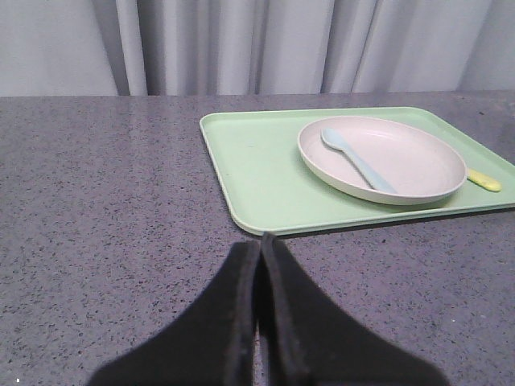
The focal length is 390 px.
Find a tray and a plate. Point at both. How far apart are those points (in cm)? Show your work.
Tray: pixel (274, 195), depth ≈ 42.9 cm
Plate: pixel (422, 168), depth ≈ 49.2 cm
Gap across the image ≈ 18.8 cm
Depth gap = 49.2 − 42.9 = 6.3 cm
Total distance = √(gap across the image² + depth gap²) = √(18.8² + 6.3²) = 19.8 cm
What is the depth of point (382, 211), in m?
0.416
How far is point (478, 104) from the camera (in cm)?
72.2
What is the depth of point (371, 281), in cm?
33.4
